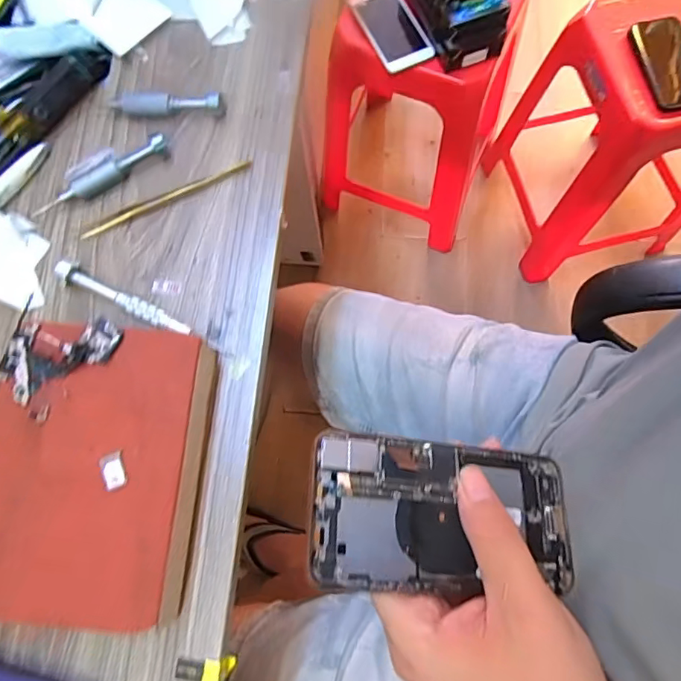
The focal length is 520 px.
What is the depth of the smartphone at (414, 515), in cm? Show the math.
Edge pixels: (310, 508), (569, 533)
True size across the view ≈ 12.9 cm
Size in the image = √((569 − 310)² + (533 − 508)²) = 260 px
Depth = focal length × true size ÷ size in the image = 520 × 12.9 ÷ 260 = 25.8 cm
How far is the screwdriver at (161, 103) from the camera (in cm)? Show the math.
Edge pixels: (110, 104), (226, 104)
True size across the view ≈ 8.7 cm
Size in the image = 226 − 110 = 116 px
Depth = focal length × true size ÷ size in the image = 520 × 8.7 ÷ 116 = 39.0 cm
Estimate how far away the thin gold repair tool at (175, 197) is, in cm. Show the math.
Edge pixels: (81, 235), (252, 162)
True size across the view ≈ 13.3 cm
Size in the image = √((252 − 81)² + (235 − 162)²) = 186 px
Depth = focal length × true size ÷ size in the image = 520 × 13.3 ÷ 186 = 37.2 cm
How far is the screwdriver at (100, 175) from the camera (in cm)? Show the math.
Edge pixels: (32, 217), (168, 141)
True size across the view ≈ 11.1 cm
Size in the image = √((168 − 32)² + (217 − 141)²) = 156 px
Depth = focal length × true size ÷ size in the image = 520 × 11.1 ÷ 156 = 37.0 cm
